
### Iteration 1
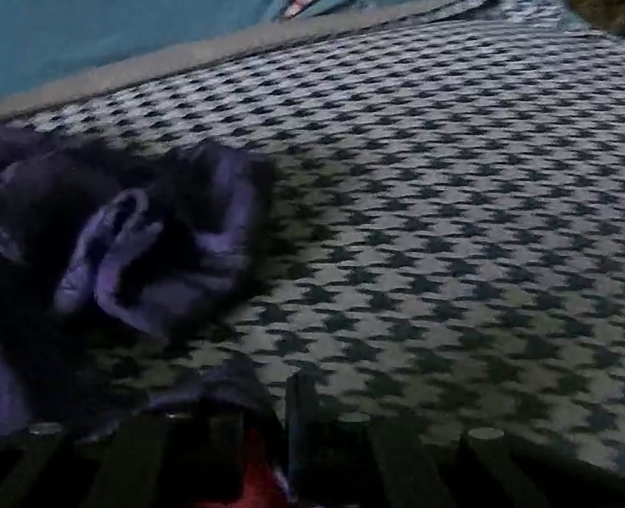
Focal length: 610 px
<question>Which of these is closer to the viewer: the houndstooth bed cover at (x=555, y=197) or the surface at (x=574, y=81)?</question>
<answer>the houndstooth bed cover at (x=555, y=197)</answer>
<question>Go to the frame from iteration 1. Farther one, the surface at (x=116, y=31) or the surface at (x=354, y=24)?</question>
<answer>the surface at (x=354, y=24)</answer>

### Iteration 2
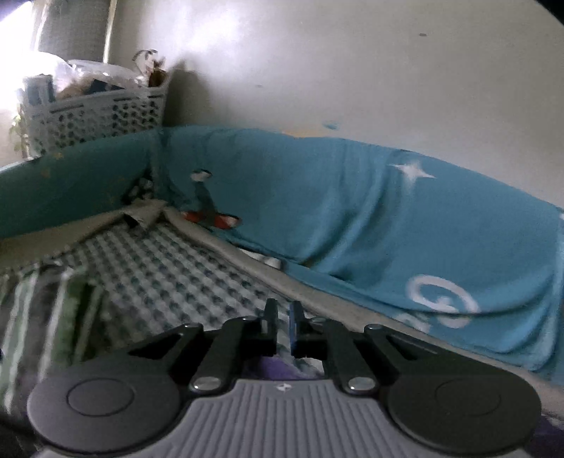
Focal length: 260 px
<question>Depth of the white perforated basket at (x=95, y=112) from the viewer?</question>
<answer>16.2 inches</answer>

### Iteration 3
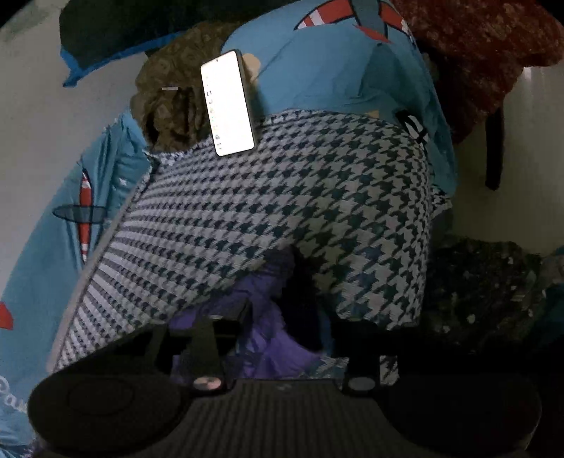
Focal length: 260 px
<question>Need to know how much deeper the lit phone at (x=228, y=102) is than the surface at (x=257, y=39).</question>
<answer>2.2 inches</answer>
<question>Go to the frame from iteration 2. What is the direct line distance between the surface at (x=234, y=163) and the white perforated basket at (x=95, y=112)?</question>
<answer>14.9 inches</answer>
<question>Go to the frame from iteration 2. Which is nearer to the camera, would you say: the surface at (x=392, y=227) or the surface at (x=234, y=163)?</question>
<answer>the surface at (x=392, y=227)</answer>

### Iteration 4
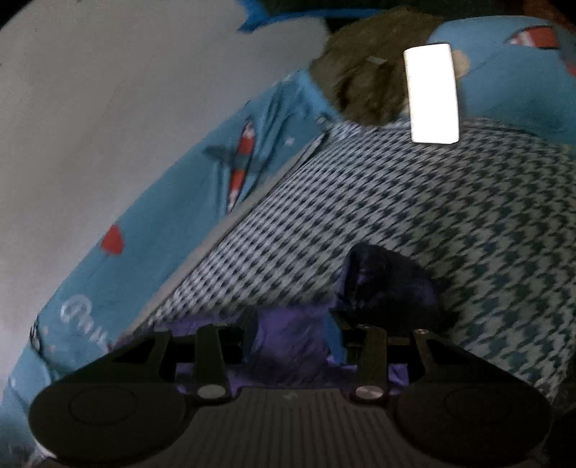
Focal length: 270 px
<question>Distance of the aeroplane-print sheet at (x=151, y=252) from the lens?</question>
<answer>18.8 inches</answer>
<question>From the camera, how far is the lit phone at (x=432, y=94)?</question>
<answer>11.9 inches</answer>
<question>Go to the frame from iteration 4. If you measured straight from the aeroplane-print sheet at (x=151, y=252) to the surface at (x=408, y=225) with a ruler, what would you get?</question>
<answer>17.7 inches</answer>

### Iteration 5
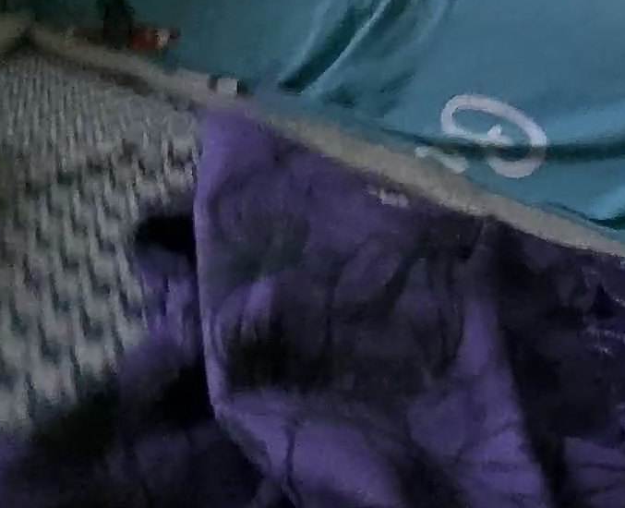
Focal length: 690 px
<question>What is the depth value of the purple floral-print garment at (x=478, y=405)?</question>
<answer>9.2 inches</answer>
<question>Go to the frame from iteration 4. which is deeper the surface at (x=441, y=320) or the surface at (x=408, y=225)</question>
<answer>the surface at (x=408, y=225)</answer>
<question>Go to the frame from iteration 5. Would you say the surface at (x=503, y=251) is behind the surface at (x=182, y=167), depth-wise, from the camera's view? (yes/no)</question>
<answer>no</answer>
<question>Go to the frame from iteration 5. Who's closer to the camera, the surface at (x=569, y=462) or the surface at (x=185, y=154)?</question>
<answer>the surface at (x=569, y=462)</answer>
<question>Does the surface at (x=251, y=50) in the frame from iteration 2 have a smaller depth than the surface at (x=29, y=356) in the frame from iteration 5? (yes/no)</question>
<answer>no</answer>
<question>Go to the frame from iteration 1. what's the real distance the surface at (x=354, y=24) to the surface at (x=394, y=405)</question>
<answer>18.5 inches</answer>
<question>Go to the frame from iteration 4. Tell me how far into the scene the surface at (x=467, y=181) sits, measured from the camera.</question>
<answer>9.9 inches</answer>
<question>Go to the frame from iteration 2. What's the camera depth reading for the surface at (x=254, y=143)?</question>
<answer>14.2 inches</answer>
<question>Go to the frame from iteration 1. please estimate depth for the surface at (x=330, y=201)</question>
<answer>14.5 inches</answer>
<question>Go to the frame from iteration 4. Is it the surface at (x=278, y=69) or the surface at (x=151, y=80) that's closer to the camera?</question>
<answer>the surface at (x=151, y=80)</answer>
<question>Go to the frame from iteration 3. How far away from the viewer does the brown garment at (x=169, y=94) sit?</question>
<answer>13.2 inches</answer>
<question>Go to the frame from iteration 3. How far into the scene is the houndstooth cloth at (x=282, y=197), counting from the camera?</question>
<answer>10.6 inches</answer>
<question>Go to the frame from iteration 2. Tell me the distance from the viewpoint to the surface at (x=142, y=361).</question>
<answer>2.4 inches</answer>
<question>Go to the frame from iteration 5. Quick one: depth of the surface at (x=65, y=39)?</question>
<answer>24.2 inches</answer>
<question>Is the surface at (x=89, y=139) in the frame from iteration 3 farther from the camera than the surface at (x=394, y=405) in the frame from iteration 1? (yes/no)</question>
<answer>yes</answer>
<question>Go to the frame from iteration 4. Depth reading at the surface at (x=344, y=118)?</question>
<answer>16.8 inches</answer>
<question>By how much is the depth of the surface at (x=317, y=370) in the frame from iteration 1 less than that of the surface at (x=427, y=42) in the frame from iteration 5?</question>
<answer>7.6 inches</answer>
